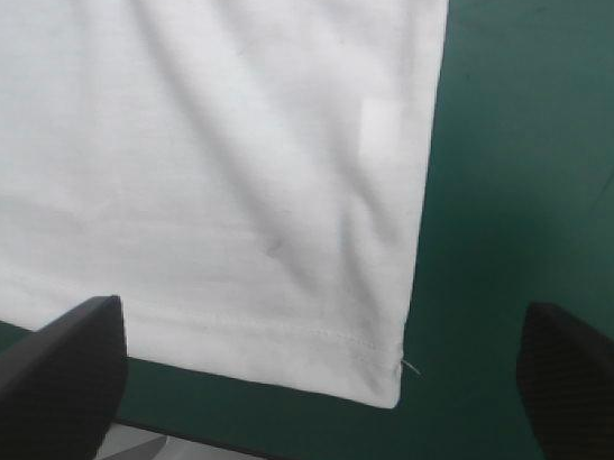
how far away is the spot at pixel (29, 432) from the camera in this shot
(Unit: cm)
8.8 centimetres
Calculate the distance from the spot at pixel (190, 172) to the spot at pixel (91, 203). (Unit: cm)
4.2 centimetres
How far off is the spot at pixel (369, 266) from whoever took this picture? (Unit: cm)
19.5 centimetres
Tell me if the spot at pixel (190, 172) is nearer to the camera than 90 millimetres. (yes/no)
No
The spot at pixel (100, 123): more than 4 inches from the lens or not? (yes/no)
Yes
